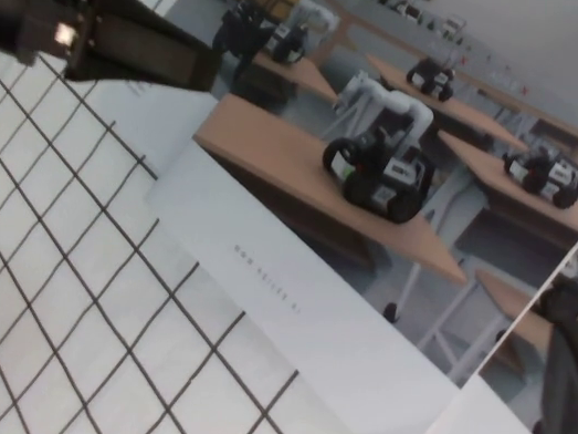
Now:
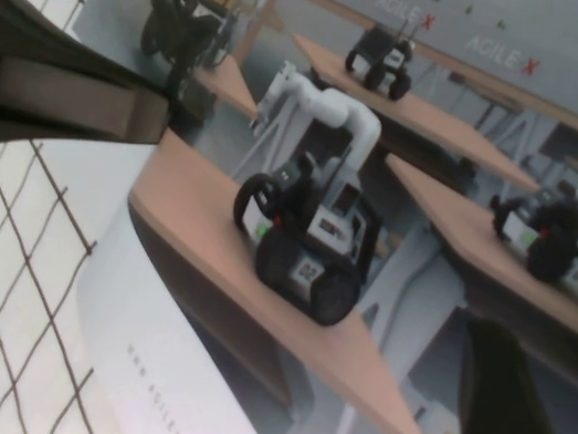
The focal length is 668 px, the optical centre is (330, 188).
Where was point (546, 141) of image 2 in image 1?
[532, 127]
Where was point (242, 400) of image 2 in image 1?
[340, 268]
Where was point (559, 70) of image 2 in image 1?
[540, 92]
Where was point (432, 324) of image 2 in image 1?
[468, 218]
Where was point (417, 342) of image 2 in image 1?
[459, 228]
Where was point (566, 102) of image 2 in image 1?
[543, 108]
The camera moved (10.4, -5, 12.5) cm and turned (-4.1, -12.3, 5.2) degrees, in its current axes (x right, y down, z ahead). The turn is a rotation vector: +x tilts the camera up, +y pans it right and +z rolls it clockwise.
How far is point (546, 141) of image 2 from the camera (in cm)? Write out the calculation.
Match in image 1: (532, 127)
Lens distortion: small
Without the rotation = (532, 127) rotated by (4.1, 12.3, -5.2) degrees = (696, 43)
Disparity in x = 696 - 546 = 150 px
Pixels from centre = 696 - 330 = 366 px
Depth = (focal length * move right - pixels from centre * move ahead) / disparity = (668 * 10.4 - 366 * 12.5) / 150 = (6947.2 - 4575) / 150 = 2372.2 / 150 = 15.8 cm
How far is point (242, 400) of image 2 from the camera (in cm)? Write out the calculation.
Match in image 1: (340, 268)
Lens distortion: small
Without the rotation = (340, 268) rotated by (4.1, 12.3, -5.2) degrees = (491, 213)
Disparity in x = 491 - 242 = 249 px
Pixels from centre = 491 - 330 = 161 px
Depth = (focal length * move right - pixels from centre * move ahead) / disparity = (668 * 10.4 - 161 * 12.5) / 249 = (6947.2 - 2012.5) / 249 = 4934.7 / 249 = 19.8 cm
